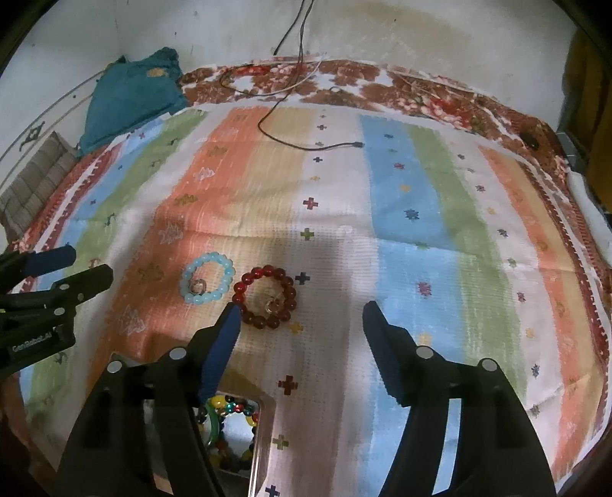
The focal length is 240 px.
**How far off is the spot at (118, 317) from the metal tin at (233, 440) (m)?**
0.190

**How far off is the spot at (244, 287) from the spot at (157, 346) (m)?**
0.122

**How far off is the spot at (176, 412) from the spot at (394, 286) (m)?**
0.235

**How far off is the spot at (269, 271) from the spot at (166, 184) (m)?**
0.257

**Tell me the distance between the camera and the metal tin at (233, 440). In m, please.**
0.153

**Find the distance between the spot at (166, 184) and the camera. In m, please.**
0.342

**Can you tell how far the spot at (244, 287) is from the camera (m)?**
0.247

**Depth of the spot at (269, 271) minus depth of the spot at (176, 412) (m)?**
0.209

